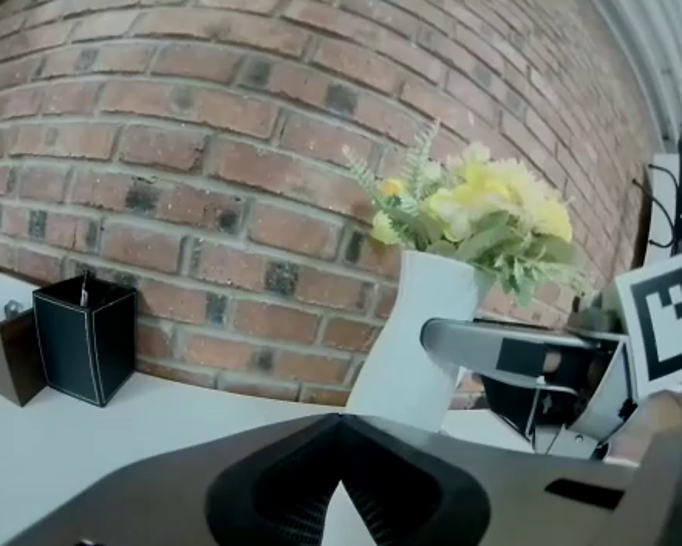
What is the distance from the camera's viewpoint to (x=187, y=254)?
0.796 feet

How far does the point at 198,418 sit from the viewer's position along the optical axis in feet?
0.687

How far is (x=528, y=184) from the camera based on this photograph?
0.472 feet

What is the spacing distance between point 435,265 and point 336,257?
0.152m

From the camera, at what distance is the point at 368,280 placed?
1.011 feet

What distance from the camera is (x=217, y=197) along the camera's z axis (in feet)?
0.793

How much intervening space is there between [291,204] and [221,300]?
14.1 cm

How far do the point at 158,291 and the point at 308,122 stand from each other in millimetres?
268

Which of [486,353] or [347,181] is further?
[347,181]

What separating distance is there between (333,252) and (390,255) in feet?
0.257

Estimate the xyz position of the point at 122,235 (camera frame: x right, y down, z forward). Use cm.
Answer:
(-25.6, -5.2, 21.6)

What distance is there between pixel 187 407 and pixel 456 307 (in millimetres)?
304

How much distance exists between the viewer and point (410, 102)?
0.280 meters

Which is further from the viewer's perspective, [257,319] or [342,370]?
[342,370]

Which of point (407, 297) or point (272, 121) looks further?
point (272, 121)

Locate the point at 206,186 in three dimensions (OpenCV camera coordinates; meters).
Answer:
(-0.149, -0.101, 0.236)

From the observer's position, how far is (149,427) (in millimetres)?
168

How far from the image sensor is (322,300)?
0.296 m

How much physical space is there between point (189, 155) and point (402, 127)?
26.1 cm

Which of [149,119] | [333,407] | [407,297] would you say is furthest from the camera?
[333,407]

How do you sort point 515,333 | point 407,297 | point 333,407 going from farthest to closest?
point 333,407 > point 407,297 > point 515,333

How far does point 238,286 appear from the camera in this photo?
0.869ft

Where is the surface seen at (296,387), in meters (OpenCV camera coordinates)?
(-0.065, 0.164, 0.307)
